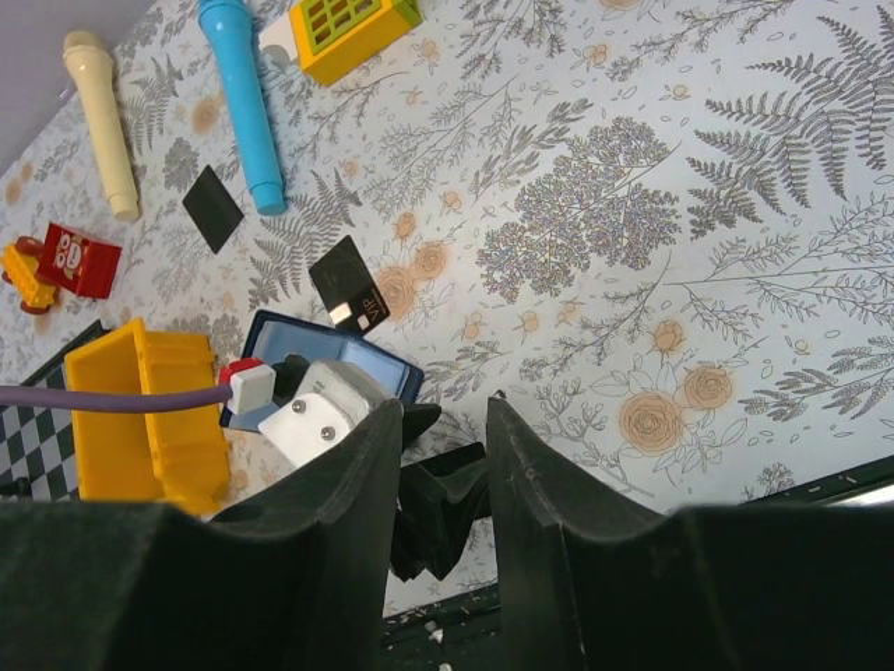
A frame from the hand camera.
1. The yellow bin at [159, 455] or the floral cloth at [616, 208]: which is farther from the fingertips of the gripper?
the yellow bin
2. I'm trying to figure out the layout here. Is the yellow bin at [159, 455] on the left or the right of the yellow block at [370, 34] in the photo?
left
3. Looking from the yellow block at [370, 34] in the image, is the yellow bin at [159, 455] up or down?
down
